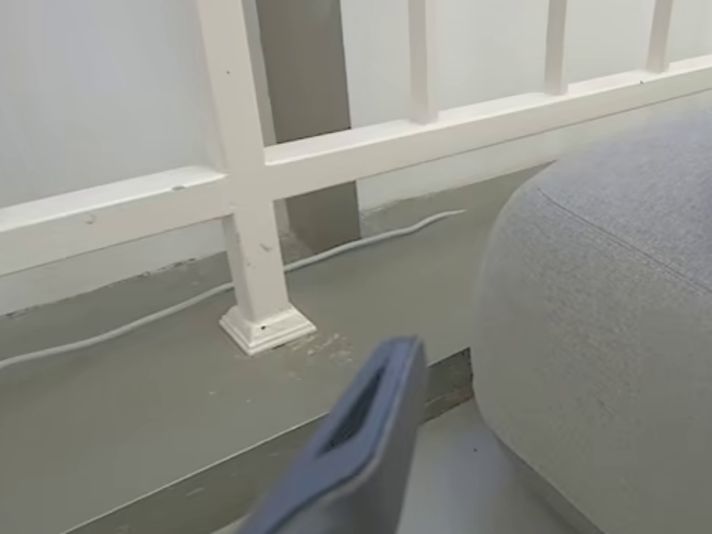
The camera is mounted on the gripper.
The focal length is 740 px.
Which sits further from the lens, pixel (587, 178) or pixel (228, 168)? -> pixel (228, 168)
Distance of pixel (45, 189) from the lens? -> 89.5 cm
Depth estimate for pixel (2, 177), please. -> 86.7 cm
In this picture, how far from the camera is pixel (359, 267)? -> 91.1 cm
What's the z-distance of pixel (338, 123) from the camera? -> 95.8 cm
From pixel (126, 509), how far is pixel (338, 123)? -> 52.7 cm
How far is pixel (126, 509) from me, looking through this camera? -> 62.0 cm
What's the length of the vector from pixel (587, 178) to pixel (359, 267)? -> 44.3 cm
